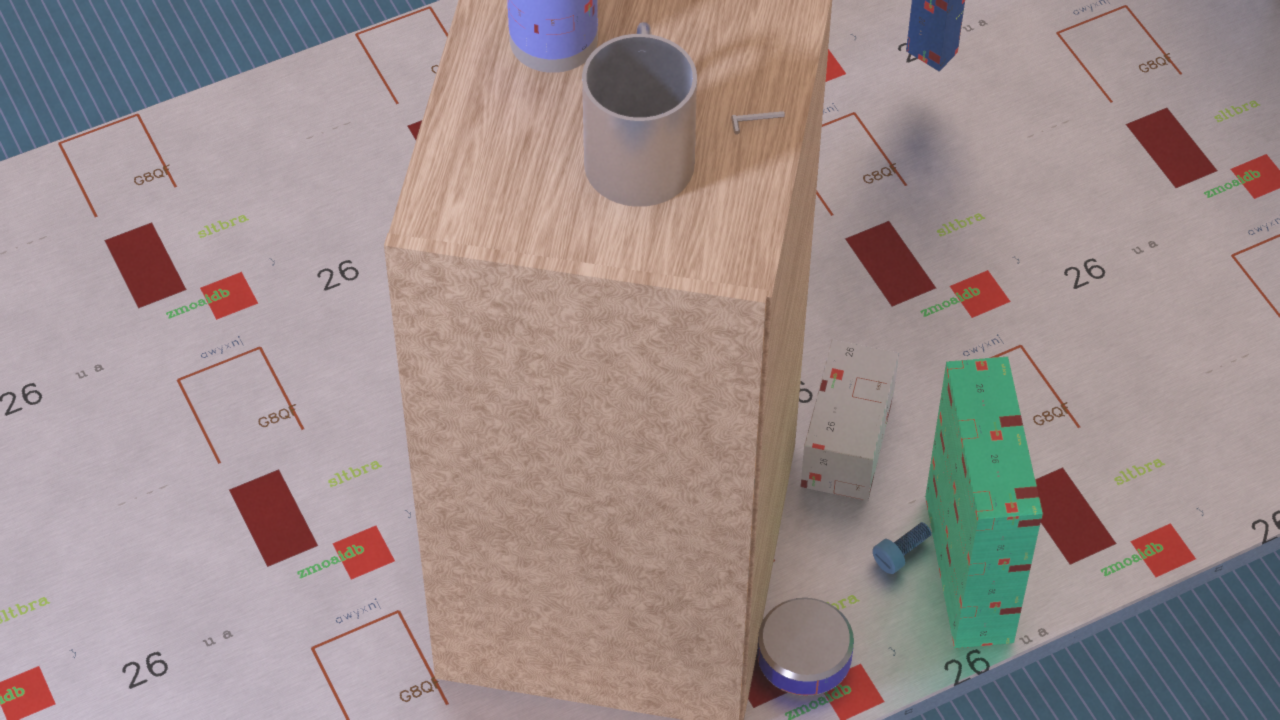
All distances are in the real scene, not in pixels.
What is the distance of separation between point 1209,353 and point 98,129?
1.14 metres

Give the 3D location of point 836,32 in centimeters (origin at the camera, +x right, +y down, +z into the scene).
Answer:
(20.6, -34.4, 297.5)

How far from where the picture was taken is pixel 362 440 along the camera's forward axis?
2677mm

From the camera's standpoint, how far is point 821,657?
2.50m

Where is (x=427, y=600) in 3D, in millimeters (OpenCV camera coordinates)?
(-181, 205, 2418)

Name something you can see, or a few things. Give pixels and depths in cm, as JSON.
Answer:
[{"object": "box", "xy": [849, 420], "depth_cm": 260.6}, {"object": "mug", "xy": [644, 144], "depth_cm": 197.8}]

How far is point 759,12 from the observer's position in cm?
214.3

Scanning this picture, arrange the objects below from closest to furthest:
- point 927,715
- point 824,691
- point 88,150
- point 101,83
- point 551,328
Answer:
1. point 551,328
2. point 824,691
3. point 88,150
4. point 927,715
5. point 101,83

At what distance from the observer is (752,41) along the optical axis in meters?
2.13

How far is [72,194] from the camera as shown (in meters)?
2.85

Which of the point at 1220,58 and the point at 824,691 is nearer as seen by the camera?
the point at 824,691

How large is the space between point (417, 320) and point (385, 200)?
780mm

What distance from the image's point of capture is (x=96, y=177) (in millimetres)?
2861

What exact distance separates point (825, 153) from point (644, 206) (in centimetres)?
87.1

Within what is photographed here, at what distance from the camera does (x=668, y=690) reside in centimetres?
246.8

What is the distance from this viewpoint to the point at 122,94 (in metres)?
3.81

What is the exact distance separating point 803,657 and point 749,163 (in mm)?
606

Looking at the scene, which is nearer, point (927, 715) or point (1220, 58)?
point (1220, 58)
